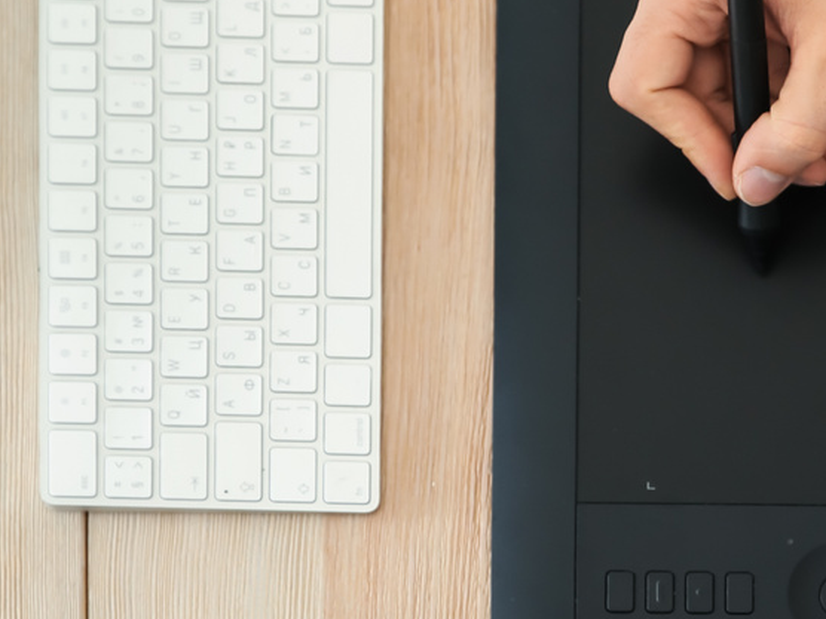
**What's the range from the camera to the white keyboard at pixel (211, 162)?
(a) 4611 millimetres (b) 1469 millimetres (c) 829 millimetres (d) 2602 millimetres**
c

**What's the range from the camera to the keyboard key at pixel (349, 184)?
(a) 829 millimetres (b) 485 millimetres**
a

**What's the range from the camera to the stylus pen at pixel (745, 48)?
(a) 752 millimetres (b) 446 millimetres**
a

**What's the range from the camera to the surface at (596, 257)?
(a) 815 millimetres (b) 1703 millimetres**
a

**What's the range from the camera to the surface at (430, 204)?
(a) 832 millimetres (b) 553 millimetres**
a

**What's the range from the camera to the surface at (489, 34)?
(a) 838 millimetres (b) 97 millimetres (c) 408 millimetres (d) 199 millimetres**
a

